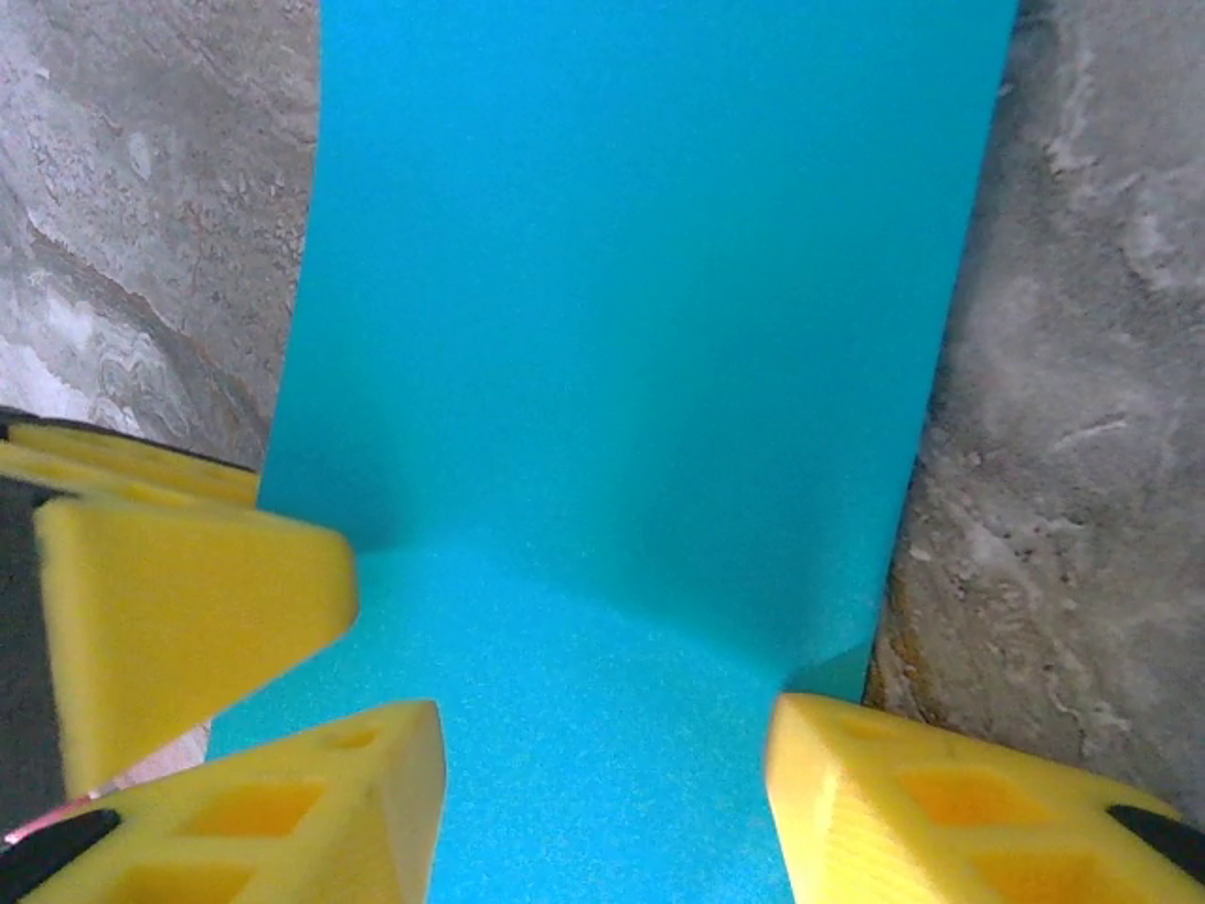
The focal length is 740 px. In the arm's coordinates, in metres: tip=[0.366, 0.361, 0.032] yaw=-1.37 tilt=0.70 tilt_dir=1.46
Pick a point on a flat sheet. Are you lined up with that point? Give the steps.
Flat sheet: at (641, 285)
Going straight down, the gripper lands at: (661, 694)
Gap right in the image ≈ -0.002 m
Gap up in the image ≈ 0.055 m
Image right, in the arm's axes = (cos(yaw), sin(yaw)) = (cos(-1.37), sin(-1.37)) = (0.199, -0.980)
Image up, in the arm's axes = (-sin(yaw), cos(yaw)) = (0.980, 0.199)
Move = gap right * image right + gap up * image up = -0.002 * (0.199, -0.980) + 0.055 * (0.980, 0.199) = (0.054, 0.013) m
Goal = tip + move = (0.366, 0.361) + (0.054, 0.013) = (0.420, 0.374) m
Distance to move = sqrt(0.054^2 + 0.013^2) = 0.056 m
Lined up (within 0.02 m)? 0.056 >= 0.02, so no
